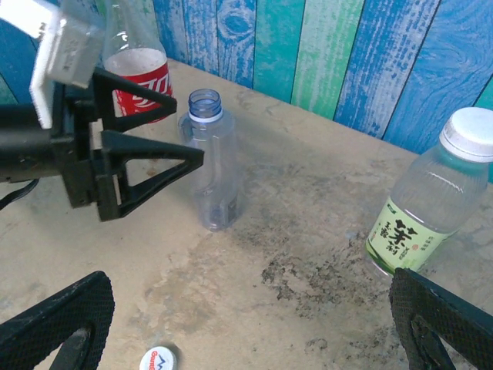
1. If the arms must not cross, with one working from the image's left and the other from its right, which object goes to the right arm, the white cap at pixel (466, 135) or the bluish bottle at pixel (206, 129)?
The white cap.
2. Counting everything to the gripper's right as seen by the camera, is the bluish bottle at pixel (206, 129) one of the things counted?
No.
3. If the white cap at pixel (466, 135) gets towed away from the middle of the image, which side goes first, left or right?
Right.
